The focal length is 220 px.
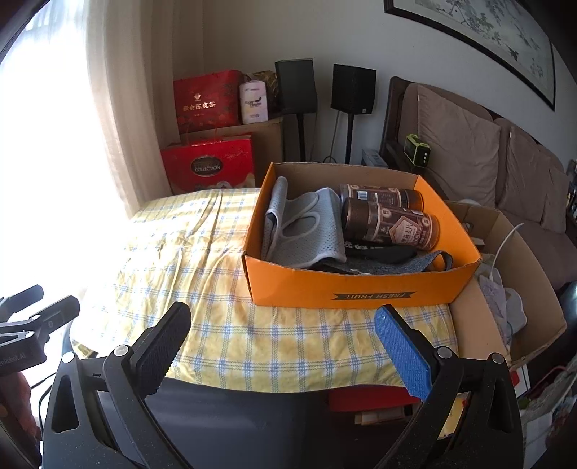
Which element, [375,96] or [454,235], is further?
[375,96]

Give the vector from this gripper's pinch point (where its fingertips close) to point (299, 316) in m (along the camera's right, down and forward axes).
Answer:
(0.019, 0.059, 0.135)

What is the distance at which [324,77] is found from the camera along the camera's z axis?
2.711 feet

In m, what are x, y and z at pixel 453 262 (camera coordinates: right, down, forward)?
(0.253, 0.034, 0.257)

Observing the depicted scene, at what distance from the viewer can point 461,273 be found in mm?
199

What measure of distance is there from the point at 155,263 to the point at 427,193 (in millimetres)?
505

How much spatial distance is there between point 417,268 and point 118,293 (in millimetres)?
457

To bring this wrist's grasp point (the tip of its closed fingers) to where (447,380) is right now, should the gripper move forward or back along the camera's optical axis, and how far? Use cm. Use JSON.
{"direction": "back", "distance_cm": 8.4}

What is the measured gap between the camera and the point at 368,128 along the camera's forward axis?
0.99 meters

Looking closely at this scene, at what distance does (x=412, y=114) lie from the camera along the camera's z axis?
2.500 feet

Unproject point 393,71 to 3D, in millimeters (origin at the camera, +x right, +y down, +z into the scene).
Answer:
(553, -836, 761)

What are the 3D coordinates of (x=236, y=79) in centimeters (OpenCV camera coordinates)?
(-15.8, -54.1, 59.9)

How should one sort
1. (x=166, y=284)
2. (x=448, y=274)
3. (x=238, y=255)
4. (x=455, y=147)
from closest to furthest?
1. (x=448, y=274)
2. (x=166, y=284)
3. (x=238, y=255)
4. (x=455, y=147)

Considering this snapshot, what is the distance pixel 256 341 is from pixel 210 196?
351mm

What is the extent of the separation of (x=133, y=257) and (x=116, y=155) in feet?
0.81

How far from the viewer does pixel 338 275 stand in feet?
0.65

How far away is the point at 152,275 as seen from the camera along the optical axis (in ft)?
1.06

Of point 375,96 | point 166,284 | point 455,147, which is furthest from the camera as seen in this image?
point 375,96

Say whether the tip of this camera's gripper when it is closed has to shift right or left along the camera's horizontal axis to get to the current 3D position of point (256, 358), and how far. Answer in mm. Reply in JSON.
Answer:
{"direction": "left", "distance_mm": 30}

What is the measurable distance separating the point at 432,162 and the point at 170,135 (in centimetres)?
102.0

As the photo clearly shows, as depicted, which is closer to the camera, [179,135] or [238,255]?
[238,255]

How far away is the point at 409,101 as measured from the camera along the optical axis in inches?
29.67

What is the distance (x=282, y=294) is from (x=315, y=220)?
0.14m

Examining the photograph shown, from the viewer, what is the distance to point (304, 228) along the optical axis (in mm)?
342

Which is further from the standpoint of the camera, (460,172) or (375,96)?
(375,96)

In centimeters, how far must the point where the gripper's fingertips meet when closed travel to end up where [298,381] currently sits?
13.8

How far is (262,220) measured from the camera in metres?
0.29
